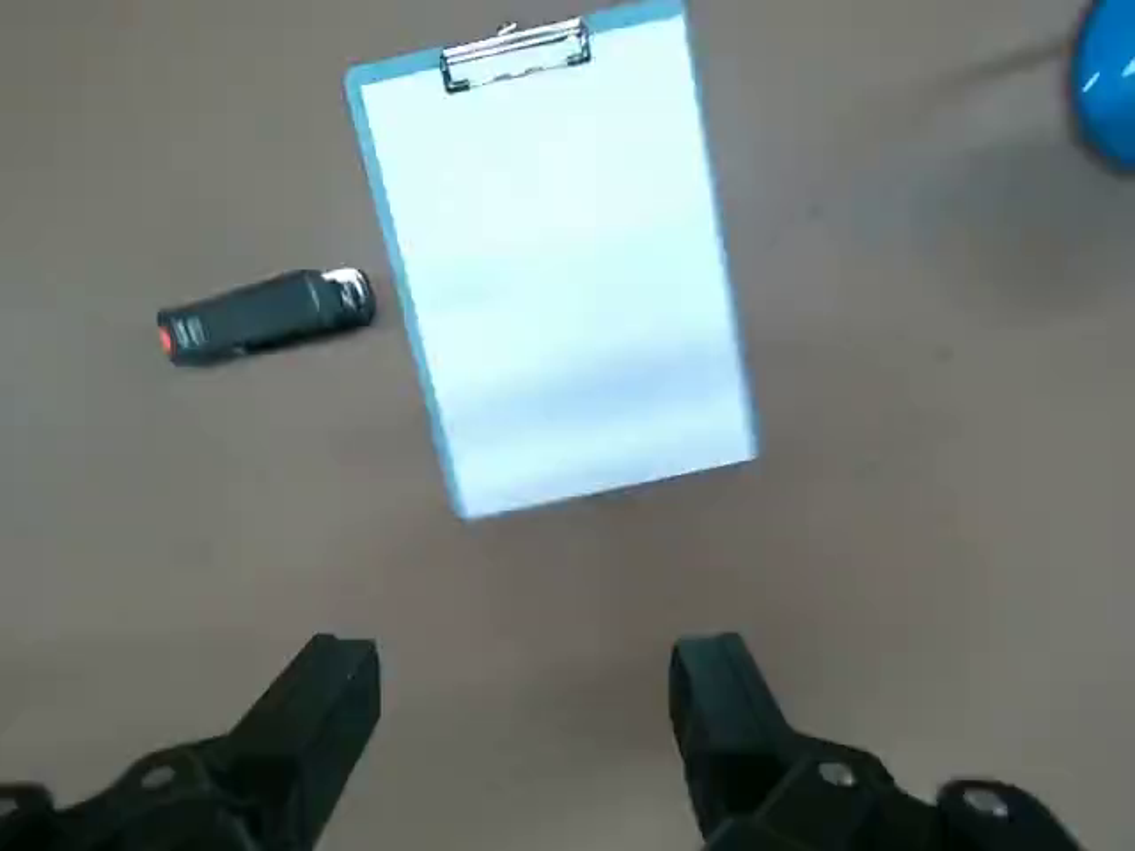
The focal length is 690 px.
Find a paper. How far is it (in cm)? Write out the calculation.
Location: (550, 259)
Edge pixels: (397, 293), (719, 224)
Apparent span = √((719 − 397)² + (293 − 224)²) = 329 px
Real span ≈ 22.2 cm
Depth = focal length × real span / apparent span = 690 × 22.2 / 329 = 46.6 cm
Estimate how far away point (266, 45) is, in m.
0.43
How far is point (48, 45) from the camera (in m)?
0.43
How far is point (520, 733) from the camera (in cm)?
53.6
